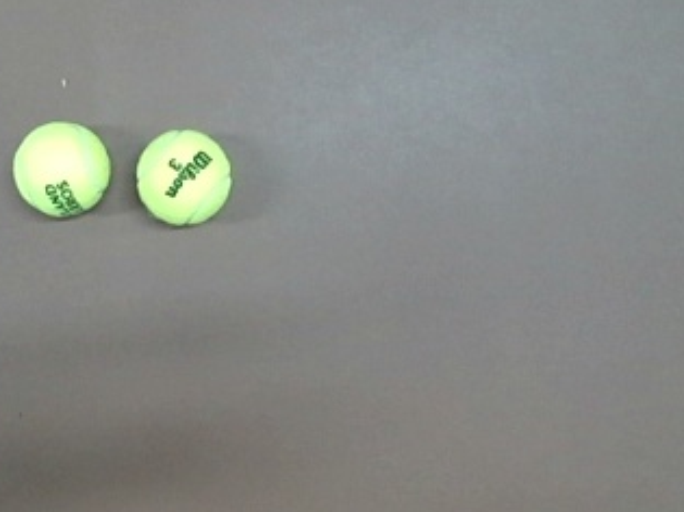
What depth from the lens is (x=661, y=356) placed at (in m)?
0.68

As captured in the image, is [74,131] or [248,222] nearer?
[74,131]

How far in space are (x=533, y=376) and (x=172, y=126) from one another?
13.35 inches

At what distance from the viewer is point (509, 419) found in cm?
67.3

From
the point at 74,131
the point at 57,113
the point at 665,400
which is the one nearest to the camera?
the point at 74,131

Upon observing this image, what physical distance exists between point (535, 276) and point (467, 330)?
0.07 metres

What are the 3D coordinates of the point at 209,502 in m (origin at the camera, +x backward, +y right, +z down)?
(-0.661, -0.107, 0.199)

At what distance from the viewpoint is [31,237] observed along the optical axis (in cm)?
63.3

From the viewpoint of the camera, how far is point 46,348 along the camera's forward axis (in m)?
0.64

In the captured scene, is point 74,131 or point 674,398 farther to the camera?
point 674,398

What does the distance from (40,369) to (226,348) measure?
5.91 inches

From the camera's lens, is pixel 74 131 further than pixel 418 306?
No

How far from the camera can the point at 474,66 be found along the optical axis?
64.8 centimetres

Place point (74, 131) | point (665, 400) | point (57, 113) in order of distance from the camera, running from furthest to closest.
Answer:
point (665, 400)
point (57, 113)
point (74, 131)

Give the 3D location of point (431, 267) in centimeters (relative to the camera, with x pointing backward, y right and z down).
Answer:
(-65.8, 6.7, 1.0)

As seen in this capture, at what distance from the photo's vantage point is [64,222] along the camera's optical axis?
0.63 meters

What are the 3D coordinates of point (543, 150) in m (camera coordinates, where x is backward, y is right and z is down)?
(-0.657, 0.150, -0.078)

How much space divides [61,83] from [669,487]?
0.57 meters

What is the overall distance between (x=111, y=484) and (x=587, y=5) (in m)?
0.52

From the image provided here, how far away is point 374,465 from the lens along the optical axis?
66.8 centimetres

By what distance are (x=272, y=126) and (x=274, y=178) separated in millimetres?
39

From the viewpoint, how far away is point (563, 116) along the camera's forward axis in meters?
0.66

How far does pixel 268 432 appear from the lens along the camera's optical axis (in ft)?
2.17
